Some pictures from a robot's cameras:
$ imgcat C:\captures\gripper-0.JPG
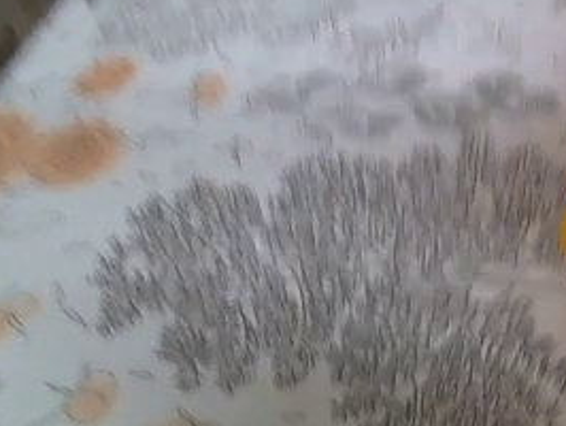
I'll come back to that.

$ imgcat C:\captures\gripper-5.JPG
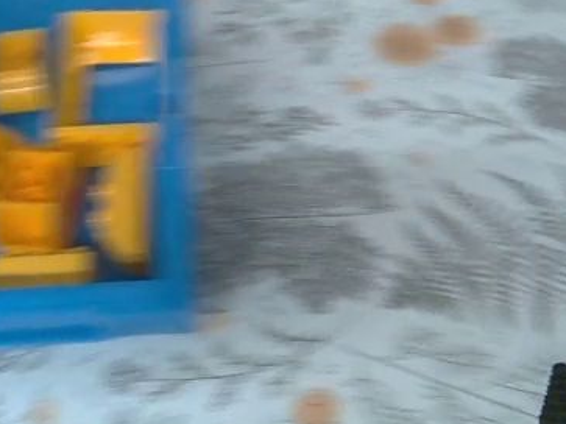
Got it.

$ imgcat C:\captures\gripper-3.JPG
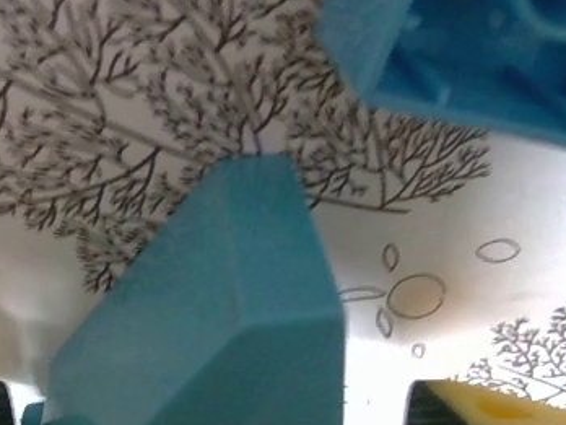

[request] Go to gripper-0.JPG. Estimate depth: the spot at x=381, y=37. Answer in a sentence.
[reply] Measured from the camera, the spot at x=381, y=37 is 29.3 cm away.
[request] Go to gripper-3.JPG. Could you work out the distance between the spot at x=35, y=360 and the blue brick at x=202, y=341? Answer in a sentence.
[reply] The real-world distance between the spot at x=35, y=360 and the blue brick at x=202, y=341 is approximately 4.5 cm.
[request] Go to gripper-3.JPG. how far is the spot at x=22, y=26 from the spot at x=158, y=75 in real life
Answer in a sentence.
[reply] distance from the spot at x=158, y=75 to the spot at x=22, y=26 is roughly 1.7 cm
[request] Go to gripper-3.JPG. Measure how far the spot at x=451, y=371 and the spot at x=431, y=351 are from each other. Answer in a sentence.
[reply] From the spot at x=451, y=371 to the spot at x=431, y=351 it is 0.7 cm.
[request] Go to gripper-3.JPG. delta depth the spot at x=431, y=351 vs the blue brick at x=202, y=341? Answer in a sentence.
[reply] From the viewpoint, the spot at x=431, y=351 is farther than the blue brick at x=202, y=341 by approximately 4.4 cm.
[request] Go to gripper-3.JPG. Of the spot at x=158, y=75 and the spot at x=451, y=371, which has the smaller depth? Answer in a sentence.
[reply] Comparing how far the spot at x=158, y=75 and the spot at x=451, y=371 are from the camera, the nearer is the spot at x=158, y=75.
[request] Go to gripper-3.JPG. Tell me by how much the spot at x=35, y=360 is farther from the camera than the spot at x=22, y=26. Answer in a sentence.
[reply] With the spot at x=22, y=26 set to zero depth, the spot at x=35, y=360 sits at 2.8 cm.
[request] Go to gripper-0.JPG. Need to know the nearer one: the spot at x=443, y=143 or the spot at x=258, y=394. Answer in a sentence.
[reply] In the comparison between the spot at x=443, y=143 and the spot at x=258, y=394, the closer to the camera is the spot at x=258, y=394.
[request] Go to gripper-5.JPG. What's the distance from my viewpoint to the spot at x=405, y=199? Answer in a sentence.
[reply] As far as I can tell, the spot at x=405, y=199 is 35.8 cm from the camera.
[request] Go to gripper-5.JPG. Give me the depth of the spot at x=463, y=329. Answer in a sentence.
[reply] The z-distance from the camera to the spot at x=463, y=329 is 32.2 cm.
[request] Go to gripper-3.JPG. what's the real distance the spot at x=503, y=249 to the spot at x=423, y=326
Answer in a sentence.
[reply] The Euclidean distance from the spot at x=503, y=249 to the spot at x=423, y=326 measures 1.7 cm.
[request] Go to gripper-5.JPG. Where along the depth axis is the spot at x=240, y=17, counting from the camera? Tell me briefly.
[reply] The spot at x=240, y=17 sits 42.3 cm from the camera.
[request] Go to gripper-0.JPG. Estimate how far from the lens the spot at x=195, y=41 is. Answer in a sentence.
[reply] From where the picture was taken, the spot at x=195, y=41 is about 31.8 cm away.
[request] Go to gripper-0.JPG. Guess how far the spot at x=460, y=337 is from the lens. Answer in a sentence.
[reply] From the lens, the spot at x=460, y=337 is about 21.1 cm away.
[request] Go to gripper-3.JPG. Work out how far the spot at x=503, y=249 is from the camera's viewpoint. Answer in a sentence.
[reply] From the lens, the spot at x=503, y=249 is about 10.0 cm away.
